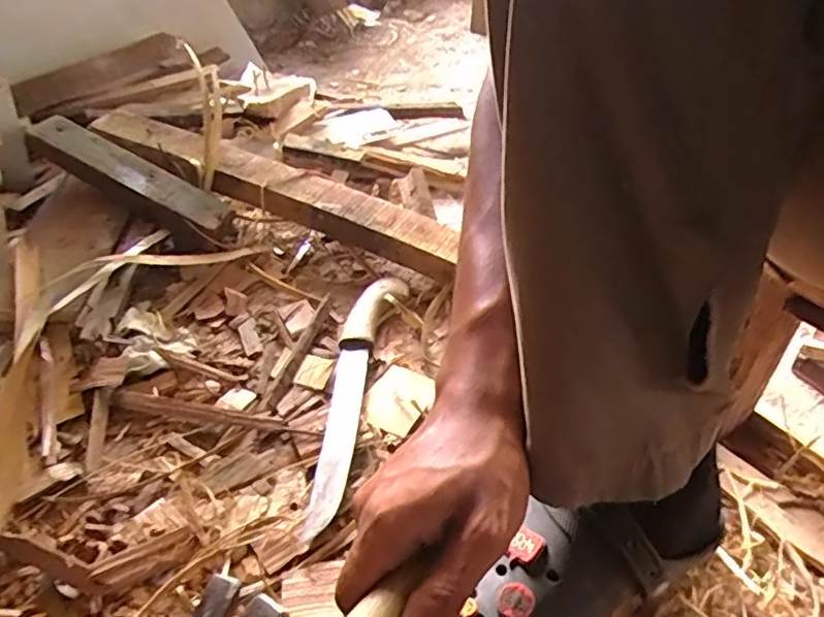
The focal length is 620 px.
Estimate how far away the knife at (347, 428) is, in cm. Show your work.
Opposite edges: (386, 277), (301, 543)
Real size across the line of sight ≈ 29.5 cm
Size in pixels = sqrt((386 - 301)^2 + (543 - 277)^2) = 279 px
Distance = focal length * real size / size in pixels = 620 * 29.5 / 279 = 65.6 cm
